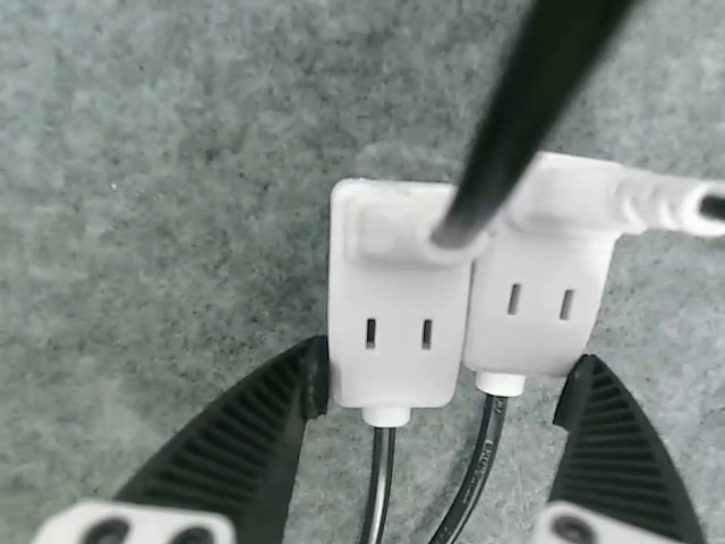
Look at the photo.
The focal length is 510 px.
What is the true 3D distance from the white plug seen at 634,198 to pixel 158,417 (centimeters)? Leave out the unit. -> 11.5
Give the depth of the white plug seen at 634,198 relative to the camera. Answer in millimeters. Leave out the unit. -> 79
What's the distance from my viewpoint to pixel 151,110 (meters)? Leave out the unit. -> 0.114
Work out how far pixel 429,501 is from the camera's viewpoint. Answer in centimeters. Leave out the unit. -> 13.9
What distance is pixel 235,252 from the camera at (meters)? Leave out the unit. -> 0.122
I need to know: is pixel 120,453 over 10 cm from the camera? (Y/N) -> Y
